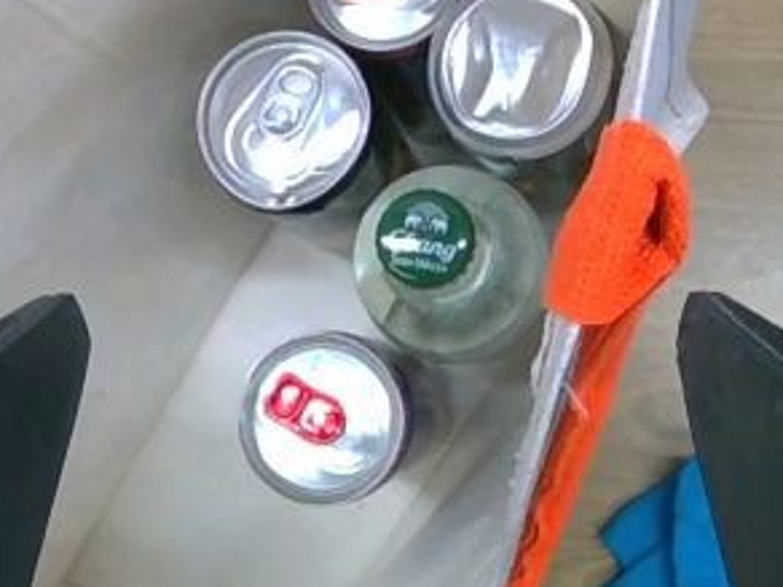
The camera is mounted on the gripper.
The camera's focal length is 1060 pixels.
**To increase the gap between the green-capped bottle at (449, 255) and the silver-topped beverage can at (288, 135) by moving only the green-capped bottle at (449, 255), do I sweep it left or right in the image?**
right

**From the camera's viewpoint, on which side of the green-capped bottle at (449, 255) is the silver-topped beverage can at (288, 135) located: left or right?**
left

